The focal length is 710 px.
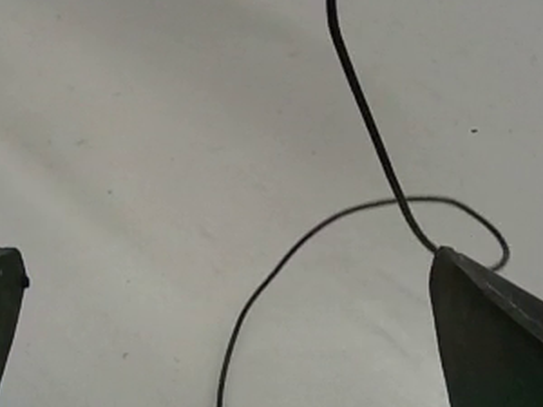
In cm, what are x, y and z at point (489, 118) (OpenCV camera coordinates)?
(13.3, -5.2, 43.5)

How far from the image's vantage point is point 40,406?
0.322 m

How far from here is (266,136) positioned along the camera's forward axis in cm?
42.5

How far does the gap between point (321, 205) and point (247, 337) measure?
9.0 centimetres

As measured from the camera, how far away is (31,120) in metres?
0.434

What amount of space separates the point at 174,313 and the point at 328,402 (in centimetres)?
8.6

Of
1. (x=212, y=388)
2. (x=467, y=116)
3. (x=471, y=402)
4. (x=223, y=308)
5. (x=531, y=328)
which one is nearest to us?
(x=531, y=328)

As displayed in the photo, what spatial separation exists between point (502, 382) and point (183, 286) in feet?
0.863

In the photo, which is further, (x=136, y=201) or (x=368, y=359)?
(x=136, y=201)

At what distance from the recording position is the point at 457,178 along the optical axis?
40.5cm

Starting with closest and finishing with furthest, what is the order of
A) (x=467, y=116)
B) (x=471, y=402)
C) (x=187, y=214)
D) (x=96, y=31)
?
(x=471, y=402) < (x=187, y=214) < (x=467, y=116) < (x=96, y=31)

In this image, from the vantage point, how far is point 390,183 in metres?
0.403

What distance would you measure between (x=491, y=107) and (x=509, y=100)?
14 millimetres

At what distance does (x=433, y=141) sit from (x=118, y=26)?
0.231 metres

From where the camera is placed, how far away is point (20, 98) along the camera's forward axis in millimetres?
446

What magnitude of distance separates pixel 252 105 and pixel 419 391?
0.202 metres

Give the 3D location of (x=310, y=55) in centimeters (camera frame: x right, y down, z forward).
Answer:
(2.6, -9.9, 47.1)

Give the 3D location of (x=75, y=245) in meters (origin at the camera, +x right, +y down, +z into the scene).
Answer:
(-0.105, 0.022, 0.377)

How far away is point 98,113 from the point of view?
438 mm

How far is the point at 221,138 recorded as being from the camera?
1.393 ft

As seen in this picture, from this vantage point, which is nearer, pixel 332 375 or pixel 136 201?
pixel 332 375

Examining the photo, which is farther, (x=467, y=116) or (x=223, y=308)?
(x=467, y=116)

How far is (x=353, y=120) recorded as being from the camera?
0.434 meters
